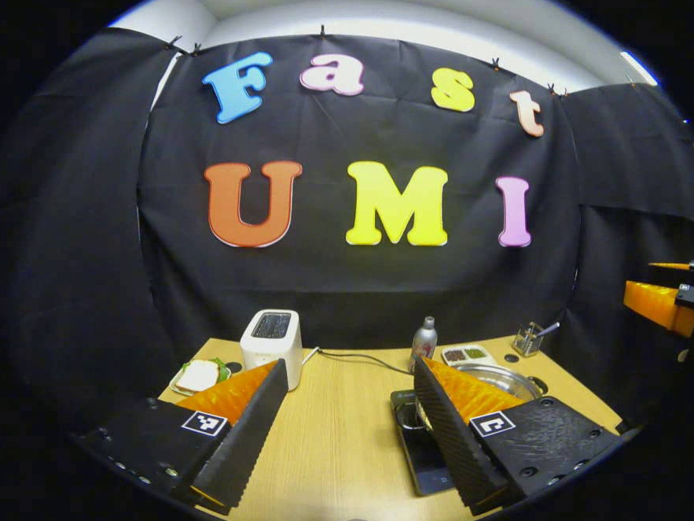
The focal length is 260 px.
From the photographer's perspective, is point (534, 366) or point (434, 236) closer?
point (534, 366)

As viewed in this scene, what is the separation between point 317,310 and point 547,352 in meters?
0.988

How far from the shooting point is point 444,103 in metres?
0.656

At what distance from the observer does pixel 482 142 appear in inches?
27.46

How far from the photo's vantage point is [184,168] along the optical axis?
0.623m

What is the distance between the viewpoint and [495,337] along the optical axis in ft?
2.771

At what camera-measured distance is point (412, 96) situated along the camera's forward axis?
643mm

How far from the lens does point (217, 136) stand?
616 mm

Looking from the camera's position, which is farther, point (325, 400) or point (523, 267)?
point (523, 267)

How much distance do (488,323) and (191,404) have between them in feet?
3.346

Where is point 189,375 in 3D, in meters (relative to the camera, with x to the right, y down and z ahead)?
(-0.371, 0.303, 0.447)

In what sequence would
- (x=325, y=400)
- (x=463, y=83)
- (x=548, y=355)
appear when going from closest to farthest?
(x=325, y=400) → (x=463, y=83) → (x=548, y=355)

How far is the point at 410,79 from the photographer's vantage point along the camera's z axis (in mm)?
624

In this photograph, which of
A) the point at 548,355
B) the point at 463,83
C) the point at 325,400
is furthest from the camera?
the point at 548,355

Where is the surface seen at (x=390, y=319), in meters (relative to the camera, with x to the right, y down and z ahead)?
(0.142, 0.221, 0.802)

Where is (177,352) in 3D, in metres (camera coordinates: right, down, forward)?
(-0.615, 0.374, 0.699)

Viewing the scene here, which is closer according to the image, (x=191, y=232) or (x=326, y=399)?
(x=326, y=399)

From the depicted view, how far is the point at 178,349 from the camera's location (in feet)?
2.320

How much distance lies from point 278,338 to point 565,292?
1042 millimetres

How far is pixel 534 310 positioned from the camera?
2.554 ft

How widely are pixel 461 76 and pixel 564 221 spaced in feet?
2.486

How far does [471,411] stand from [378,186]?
2.310 ft

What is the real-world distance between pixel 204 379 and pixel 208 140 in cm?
75.5
